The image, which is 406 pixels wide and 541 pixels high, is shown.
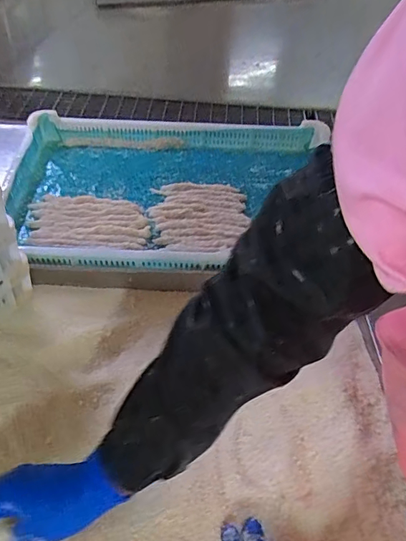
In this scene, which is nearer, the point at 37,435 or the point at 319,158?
the point at 319,158

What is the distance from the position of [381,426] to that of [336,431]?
0.058 metres

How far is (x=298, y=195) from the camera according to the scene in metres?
0.324

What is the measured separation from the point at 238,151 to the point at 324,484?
698 mm

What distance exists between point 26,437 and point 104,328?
187 mm

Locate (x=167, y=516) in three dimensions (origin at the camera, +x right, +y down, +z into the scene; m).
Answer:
(-0.038, 0.263, 0.453)

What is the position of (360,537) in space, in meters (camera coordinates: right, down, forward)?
(0.165, 0.281, 0.457)

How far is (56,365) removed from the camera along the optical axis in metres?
0.600

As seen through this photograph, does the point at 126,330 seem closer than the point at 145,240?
Yes

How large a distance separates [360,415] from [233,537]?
21.2cm

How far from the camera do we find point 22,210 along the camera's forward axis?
2.530 ft

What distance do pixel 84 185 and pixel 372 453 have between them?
653 millimetres

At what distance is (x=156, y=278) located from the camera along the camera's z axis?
68.7cm

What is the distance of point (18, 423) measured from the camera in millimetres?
529

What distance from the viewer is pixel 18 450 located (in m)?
0.515

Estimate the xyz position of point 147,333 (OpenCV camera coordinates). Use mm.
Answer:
(-85, 95, 658)

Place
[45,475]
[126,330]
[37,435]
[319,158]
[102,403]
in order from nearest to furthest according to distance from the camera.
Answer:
[319,158] < [45,475] < [37,435] < [102,403] < [126,330]

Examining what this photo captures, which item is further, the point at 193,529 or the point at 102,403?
the point at 102,403

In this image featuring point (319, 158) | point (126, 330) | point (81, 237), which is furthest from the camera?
point (81, 237)

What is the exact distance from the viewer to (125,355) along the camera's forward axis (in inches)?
24.98

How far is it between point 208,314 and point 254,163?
0.629 metres

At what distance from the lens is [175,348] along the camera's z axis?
15.56 inches

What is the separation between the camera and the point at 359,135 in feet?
0.923
